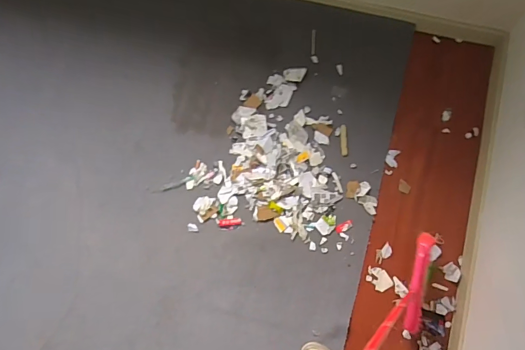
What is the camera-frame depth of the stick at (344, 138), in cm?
151.2
